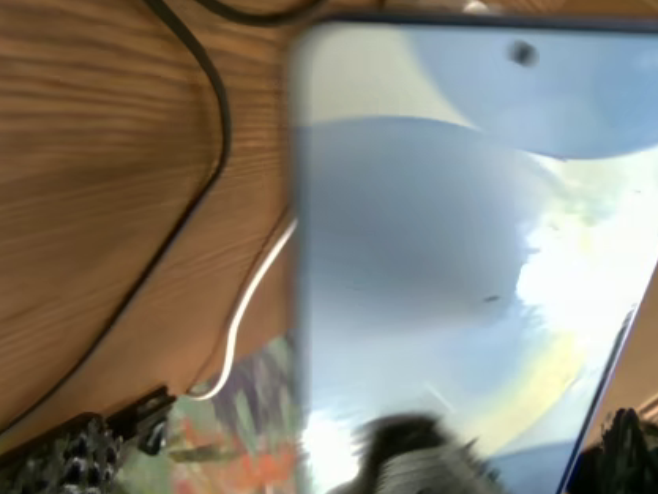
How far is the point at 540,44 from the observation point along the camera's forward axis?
79mm

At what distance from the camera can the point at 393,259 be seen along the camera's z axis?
0.098 m

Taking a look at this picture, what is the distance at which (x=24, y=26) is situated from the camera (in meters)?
0.167

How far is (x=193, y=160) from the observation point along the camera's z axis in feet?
0.927

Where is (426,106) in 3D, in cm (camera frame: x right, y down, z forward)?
(1.6, -2.3, 8.3)

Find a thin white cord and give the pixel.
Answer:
[248,291]

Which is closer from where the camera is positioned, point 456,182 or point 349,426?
point 456,182

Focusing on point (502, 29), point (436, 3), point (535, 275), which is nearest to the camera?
point (502, 29)

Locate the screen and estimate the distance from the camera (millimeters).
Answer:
(489,243), 97 millimeters

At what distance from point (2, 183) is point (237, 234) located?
195 millimetres

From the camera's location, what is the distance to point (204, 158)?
28.9 centimetres

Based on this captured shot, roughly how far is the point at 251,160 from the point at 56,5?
164mm

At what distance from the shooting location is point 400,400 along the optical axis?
12.2 cm

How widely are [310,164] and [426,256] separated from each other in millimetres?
29

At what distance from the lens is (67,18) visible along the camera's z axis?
175 millimetres

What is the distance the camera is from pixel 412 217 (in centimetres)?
9.4

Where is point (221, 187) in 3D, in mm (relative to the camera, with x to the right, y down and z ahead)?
(-65, -37, 323)

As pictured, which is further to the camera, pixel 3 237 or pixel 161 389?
pixel 161 389
